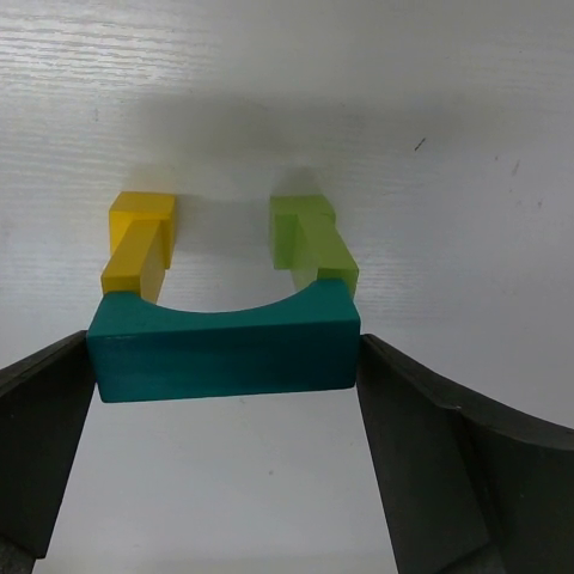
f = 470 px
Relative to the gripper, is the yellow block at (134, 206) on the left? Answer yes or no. yes
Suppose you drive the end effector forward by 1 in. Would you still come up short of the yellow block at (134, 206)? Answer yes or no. yes
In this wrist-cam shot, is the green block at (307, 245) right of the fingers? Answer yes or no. yes
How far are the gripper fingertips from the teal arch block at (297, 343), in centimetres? about 2.7 cm
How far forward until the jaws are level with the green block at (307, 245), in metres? about 0.037 m
